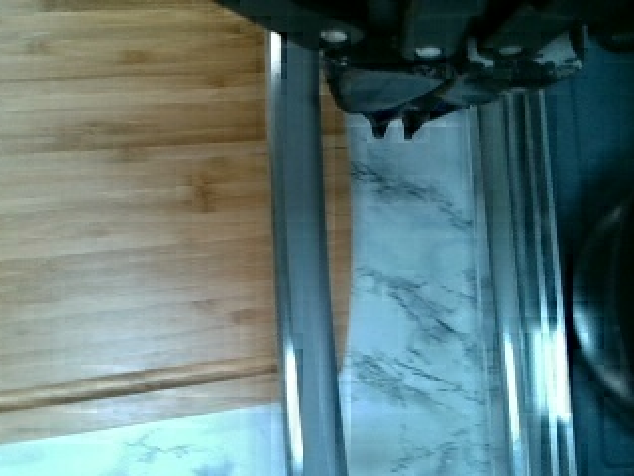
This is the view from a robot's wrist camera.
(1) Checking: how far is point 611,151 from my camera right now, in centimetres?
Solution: Roughly 33.8 cm from the viewpoint.
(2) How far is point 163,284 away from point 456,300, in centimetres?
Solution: That's roughly 16.3 cm.
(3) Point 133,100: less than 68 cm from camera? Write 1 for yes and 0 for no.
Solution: 1
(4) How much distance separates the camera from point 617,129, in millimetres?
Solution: It's about 341 mm away.
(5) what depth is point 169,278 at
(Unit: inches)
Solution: It's about 11.7 in away.
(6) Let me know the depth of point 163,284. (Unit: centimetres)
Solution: 29.7 cm or so.
